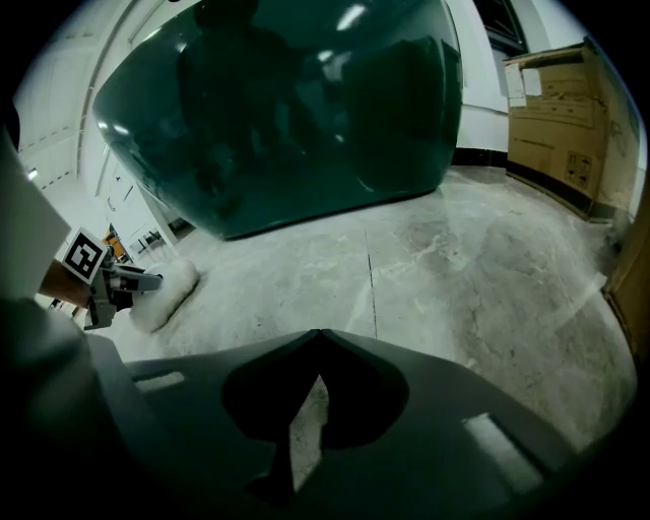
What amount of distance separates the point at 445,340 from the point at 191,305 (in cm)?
36.8

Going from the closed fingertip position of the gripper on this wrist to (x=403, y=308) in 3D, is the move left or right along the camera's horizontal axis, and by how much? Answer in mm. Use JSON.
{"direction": "right", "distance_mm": 88}

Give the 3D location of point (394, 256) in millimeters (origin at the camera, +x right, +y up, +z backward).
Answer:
(98, 1, -202)

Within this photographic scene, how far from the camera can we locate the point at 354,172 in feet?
0.895

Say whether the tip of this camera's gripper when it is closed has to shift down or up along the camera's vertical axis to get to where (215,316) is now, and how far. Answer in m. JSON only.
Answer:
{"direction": "down", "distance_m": 0.034}

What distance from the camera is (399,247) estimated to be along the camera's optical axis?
21.4 cm

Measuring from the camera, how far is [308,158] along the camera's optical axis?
24.7 centimetres

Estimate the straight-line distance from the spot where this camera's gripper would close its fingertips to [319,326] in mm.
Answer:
48

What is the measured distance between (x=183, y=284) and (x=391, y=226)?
404mm

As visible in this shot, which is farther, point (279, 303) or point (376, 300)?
point (279, 303)

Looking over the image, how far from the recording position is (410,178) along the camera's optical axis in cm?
28.9

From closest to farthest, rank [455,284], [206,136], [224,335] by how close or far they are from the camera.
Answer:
[455,284], [224,335], [206,136]

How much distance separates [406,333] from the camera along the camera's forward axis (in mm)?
121

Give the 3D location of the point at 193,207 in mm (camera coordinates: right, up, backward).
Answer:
(-307, 117, -291)

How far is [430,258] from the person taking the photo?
18.1cm

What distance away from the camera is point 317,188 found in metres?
0.293

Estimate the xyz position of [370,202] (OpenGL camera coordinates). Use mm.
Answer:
(107, 125, -334)

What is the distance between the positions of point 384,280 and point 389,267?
24 mm

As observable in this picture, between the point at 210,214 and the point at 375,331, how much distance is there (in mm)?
404

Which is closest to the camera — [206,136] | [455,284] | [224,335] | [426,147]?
[455,284]

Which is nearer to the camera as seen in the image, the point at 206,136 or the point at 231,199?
the point at 206,136

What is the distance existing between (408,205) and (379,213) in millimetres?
77

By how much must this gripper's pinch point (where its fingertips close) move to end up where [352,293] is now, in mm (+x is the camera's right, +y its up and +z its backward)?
(41, 11, -67)

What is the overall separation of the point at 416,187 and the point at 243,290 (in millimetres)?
413

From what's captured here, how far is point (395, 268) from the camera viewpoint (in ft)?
0.606

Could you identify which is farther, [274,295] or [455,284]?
[274,295]

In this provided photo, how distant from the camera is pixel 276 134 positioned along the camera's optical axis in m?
0.209
